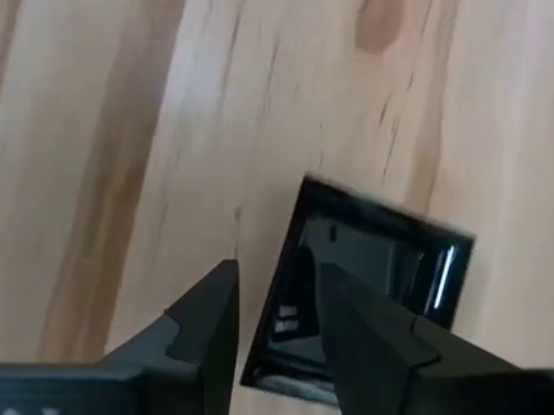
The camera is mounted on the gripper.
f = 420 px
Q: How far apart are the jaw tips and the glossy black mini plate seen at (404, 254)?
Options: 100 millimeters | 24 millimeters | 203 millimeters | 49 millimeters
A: 49 millimeters
